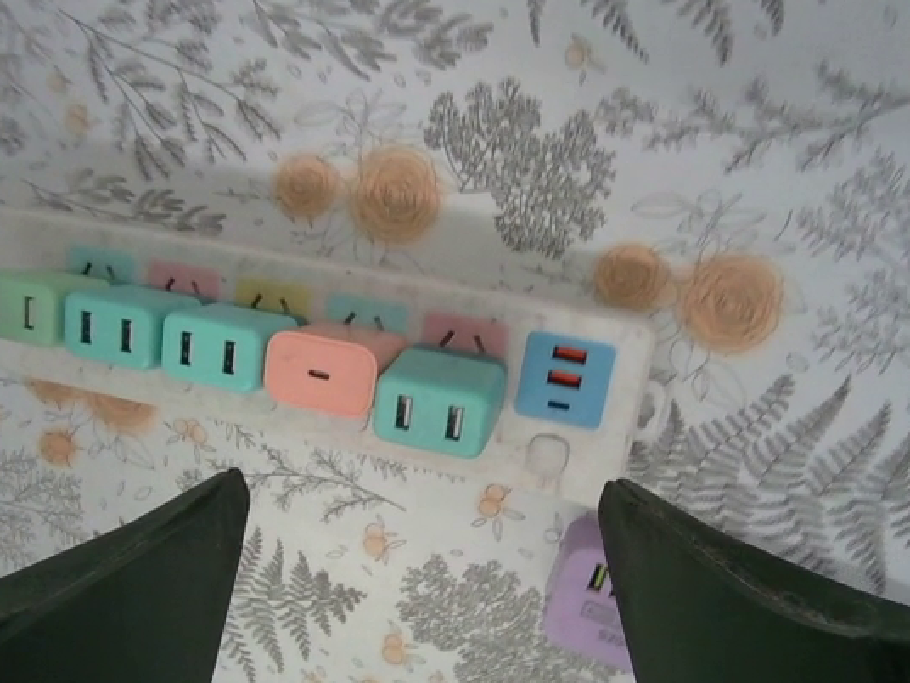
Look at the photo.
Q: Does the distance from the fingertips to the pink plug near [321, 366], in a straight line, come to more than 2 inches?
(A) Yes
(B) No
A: A
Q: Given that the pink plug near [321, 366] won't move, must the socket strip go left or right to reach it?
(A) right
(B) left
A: B
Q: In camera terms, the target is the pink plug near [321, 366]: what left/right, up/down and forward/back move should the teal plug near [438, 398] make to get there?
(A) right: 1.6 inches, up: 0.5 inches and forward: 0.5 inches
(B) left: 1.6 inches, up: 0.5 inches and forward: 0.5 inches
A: B
